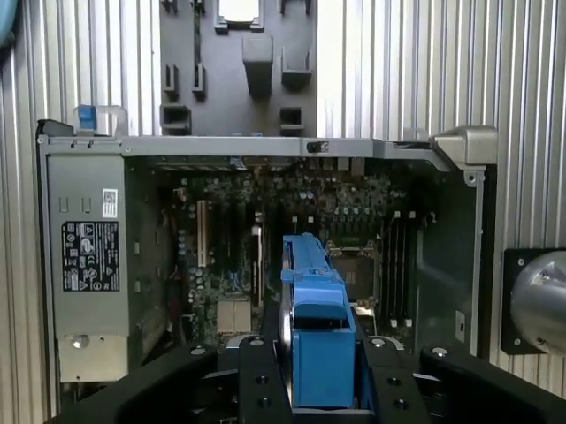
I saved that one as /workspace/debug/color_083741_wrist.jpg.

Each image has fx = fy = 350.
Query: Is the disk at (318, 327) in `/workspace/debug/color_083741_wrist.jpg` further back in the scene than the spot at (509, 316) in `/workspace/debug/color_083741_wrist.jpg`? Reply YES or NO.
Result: NO.
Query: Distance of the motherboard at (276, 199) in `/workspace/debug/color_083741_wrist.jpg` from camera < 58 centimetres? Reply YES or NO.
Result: YES.
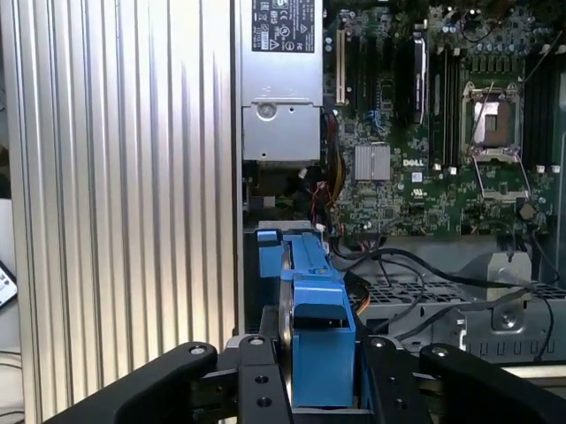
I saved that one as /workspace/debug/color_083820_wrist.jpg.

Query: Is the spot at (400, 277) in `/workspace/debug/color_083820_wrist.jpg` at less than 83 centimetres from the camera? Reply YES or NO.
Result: YES.
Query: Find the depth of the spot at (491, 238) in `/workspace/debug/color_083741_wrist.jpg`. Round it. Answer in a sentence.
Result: The picture puts the spot at (491, 238) in `/workspace/debug/color_083741_wrist.jpg` at a depth of 33 centimetres.
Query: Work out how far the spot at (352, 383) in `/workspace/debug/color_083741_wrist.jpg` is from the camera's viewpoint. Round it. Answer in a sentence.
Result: Looking through the camera, the spot at (352, 383) in `/workspace/debug/color_083741_wrist.jpg` is about 11 centimetres away.
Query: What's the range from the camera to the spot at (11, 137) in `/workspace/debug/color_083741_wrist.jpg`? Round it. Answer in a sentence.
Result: In camera coordinates, the spot at (11, 137) in `/workspace/debug/color_083741_wrist.jpg` has a depth of 46 centimetres.
